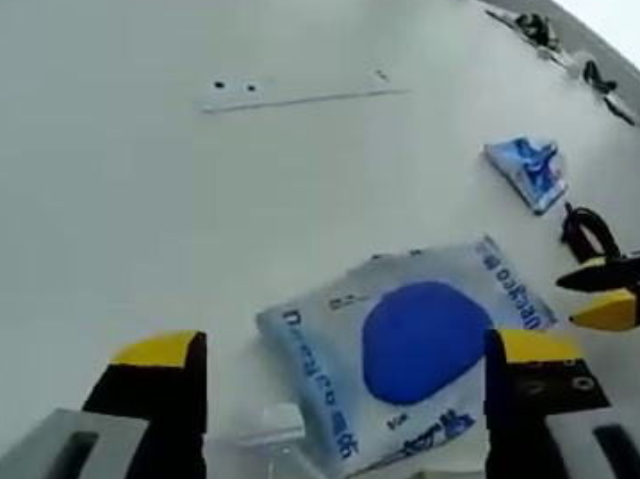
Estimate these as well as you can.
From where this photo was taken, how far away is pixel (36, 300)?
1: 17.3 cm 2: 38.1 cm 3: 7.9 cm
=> 1
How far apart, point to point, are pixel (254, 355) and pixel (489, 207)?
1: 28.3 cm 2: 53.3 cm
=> 1
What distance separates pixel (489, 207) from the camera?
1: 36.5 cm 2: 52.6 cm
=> 1
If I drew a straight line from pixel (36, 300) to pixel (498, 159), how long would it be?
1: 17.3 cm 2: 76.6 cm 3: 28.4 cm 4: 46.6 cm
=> 4
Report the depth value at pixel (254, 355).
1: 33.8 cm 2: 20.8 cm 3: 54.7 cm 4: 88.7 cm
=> 2
